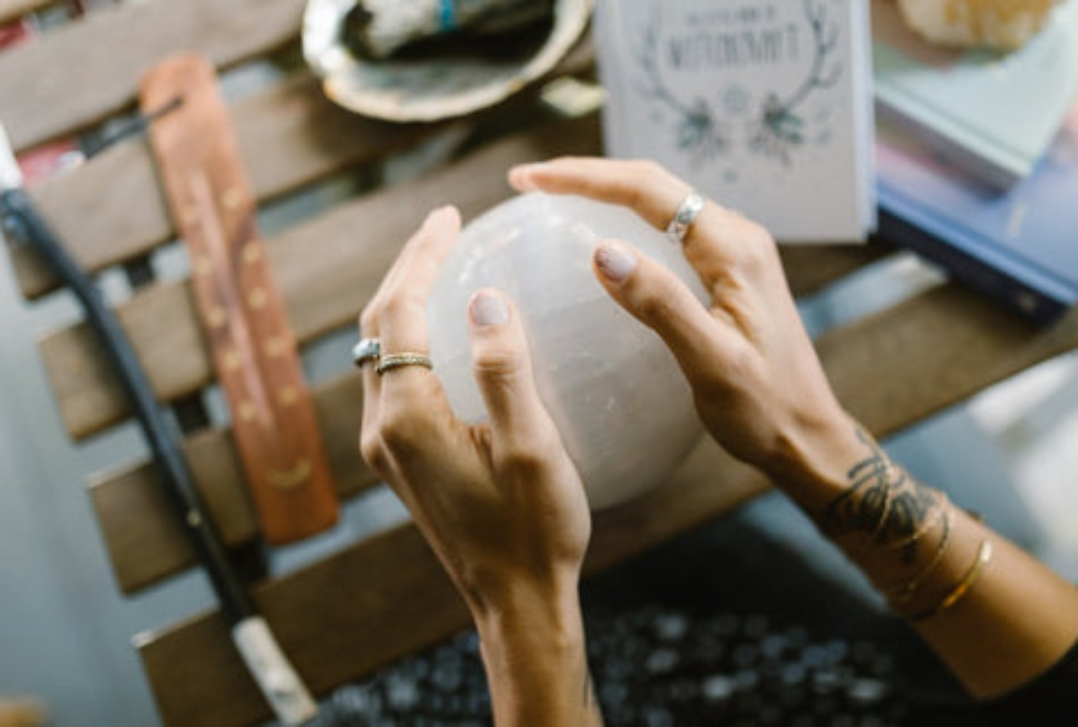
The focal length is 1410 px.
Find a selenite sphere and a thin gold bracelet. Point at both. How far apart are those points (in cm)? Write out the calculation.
Selenite sphere: pixel (571, 337), depth: about 60.6 cm
Thin gold bracelet: pixel (930, 566), depth: about 67.6 cm
Difference in the image plane: about 20.5 cm
Depth difference = 67.6 - 60.6 = 7.0 cm
Distance = sqrt(difference in the image plane^2 + depth difference^2) = sqrt(20.5^2 + 7.0^2) = 21.7 cm
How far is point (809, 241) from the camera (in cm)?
74.5
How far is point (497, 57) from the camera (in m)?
0.79
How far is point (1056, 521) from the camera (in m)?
1.00
